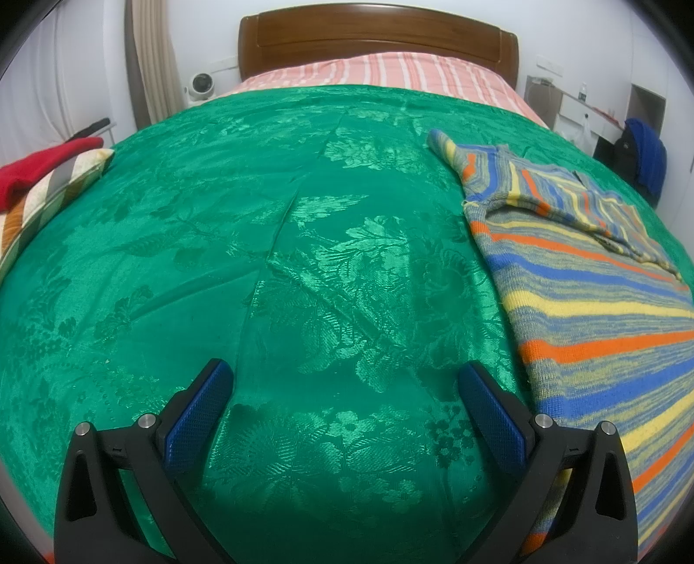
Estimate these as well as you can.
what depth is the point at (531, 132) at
49.6 cm
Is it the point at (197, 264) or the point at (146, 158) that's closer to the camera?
The point at (197, 264)
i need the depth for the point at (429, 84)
96.6 cm
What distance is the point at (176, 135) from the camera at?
36.1 cm
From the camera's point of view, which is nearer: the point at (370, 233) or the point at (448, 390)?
The point at (448, 390)
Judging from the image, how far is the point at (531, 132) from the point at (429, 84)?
71.8 cm
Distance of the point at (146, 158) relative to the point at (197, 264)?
32.3 cm
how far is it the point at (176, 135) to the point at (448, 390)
53.3 cm
